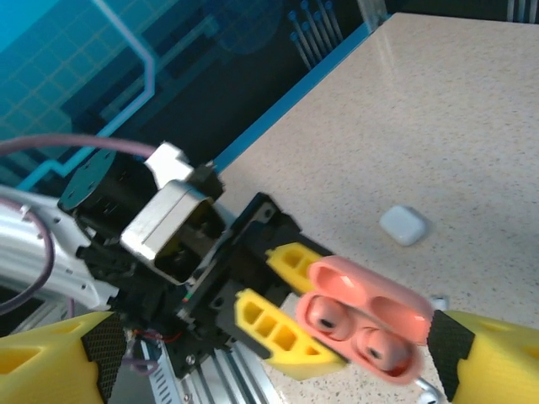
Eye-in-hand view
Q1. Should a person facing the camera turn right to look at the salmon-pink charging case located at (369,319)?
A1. no

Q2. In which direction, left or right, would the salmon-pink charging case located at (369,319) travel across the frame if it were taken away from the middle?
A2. right

